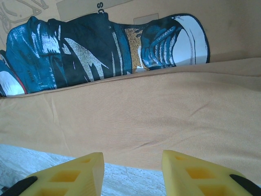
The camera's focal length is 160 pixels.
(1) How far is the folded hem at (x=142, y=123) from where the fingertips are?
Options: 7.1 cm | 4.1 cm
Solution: 7.1 cm
